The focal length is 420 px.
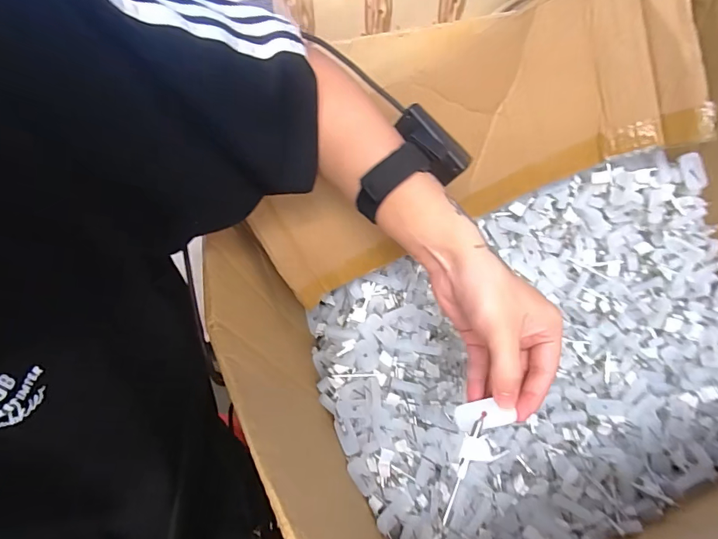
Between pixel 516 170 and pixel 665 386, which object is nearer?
pixel 516 170

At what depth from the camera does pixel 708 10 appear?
0.390 meters

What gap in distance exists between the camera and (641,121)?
0.458m

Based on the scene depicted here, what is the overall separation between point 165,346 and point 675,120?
54.0 cm

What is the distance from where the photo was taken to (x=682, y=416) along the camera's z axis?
488mm

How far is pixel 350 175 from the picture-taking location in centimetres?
34.2

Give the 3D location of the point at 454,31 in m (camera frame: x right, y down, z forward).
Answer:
(0.095, -0.236, 0.415)

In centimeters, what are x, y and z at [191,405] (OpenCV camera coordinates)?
(-14.6, 11.8, 37.1)

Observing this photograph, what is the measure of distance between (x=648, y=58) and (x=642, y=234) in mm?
224

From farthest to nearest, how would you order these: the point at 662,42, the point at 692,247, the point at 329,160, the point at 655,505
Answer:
1. the point at 692,247
2. the point at 655,505
3. the point at 662,42
4. the point at 329,160

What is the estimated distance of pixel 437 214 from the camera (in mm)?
318

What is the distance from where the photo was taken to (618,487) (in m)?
0.483

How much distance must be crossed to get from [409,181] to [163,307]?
232 millimetres

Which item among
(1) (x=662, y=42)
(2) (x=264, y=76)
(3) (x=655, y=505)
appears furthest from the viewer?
(3) (x=655, y=505)

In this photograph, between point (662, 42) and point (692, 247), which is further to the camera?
point (692, 247)

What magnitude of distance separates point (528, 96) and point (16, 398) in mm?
496

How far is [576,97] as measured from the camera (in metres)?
0.457

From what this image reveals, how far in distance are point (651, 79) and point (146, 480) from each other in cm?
61.2

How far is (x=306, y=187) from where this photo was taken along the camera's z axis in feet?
1.115

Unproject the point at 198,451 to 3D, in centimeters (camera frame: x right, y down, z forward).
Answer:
(-13.8, 15.6, 36.5)

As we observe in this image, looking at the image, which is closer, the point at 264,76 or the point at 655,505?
the point at 264,76

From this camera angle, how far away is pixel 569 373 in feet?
1.844

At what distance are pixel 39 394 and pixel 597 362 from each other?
0.586 meters
